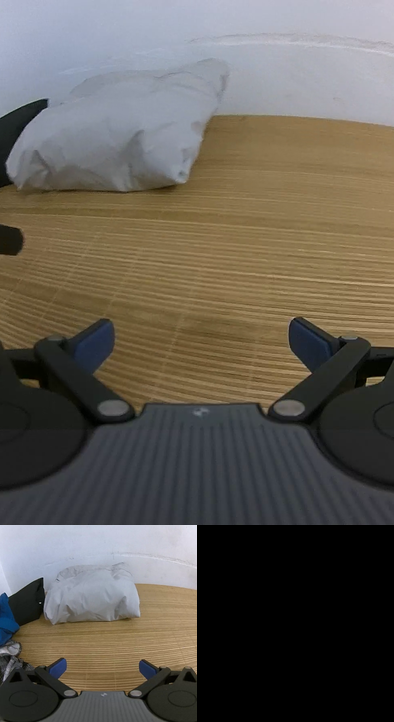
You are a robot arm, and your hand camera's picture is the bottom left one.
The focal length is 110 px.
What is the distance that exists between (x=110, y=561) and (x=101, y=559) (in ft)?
0.13

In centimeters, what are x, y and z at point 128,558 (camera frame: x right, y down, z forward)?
(12.9, -29.5, 43.5)

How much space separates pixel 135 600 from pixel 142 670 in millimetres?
220

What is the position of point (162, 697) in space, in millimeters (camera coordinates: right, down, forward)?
(35, 41, 45)

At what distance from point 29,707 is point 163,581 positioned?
63.2cm

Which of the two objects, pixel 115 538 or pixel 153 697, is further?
pixel 115 538

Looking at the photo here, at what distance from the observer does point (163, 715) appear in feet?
0.11

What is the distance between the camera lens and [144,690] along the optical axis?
2.21 inches

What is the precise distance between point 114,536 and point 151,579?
272mm

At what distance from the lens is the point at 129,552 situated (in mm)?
413

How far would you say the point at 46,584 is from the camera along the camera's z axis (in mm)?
530

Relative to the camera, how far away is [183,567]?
15.89 inches

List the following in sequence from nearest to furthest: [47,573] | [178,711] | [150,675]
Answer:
[178,711], [150,675], [47,573]

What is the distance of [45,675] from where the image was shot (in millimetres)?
75

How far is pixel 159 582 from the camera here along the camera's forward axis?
0.49 m

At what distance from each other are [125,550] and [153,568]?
16.0 cm

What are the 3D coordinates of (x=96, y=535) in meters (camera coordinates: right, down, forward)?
(-0.016, -0.376, 0.371)

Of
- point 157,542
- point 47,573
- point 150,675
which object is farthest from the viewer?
point 47,573

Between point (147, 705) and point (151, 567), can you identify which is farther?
point (151, 567)

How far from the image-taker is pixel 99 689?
20.0 cm

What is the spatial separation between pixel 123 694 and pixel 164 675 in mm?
40

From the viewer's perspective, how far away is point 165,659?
22.4 centimetres

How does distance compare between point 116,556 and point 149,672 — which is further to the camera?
point 116,556
